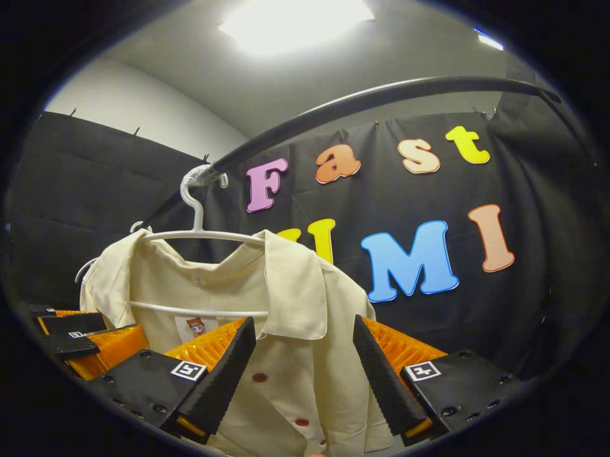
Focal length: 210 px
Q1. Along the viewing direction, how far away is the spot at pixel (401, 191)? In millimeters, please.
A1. It's 754 millimeters away.

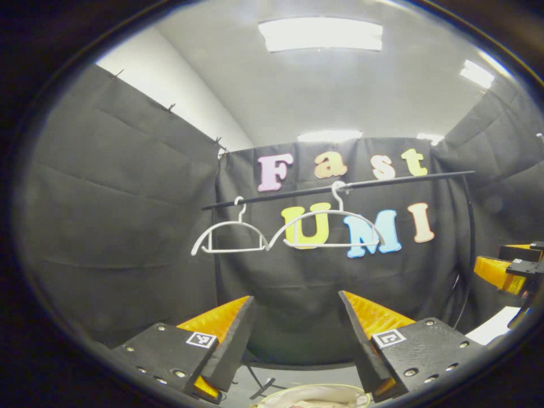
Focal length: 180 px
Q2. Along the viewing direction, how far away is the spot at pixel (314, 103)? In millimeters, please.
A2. It's 2191 millimeters away.

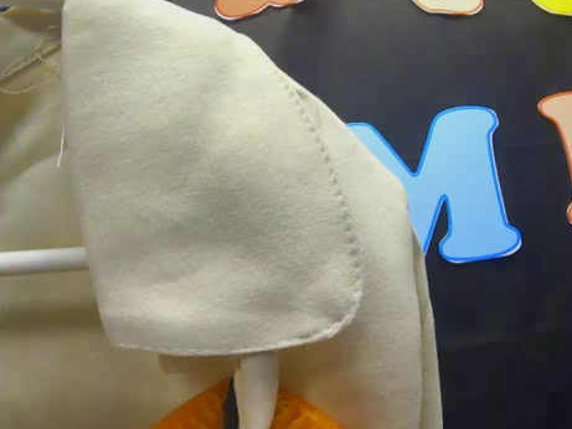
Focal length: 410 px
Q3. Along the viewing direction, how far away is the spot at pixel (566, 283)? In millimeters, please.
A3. It's 561 millimeters away.

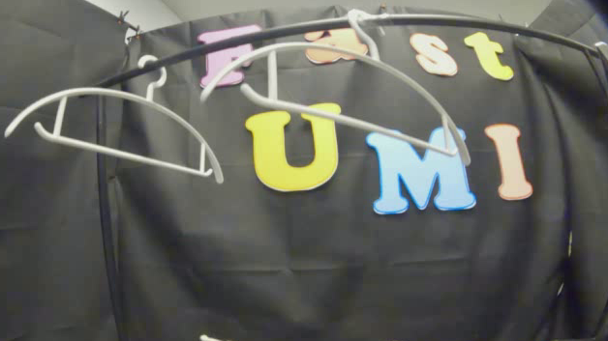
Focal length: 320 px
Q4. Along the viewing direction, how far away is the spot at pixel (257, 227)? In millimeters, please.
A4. It's 903 millimeters away.

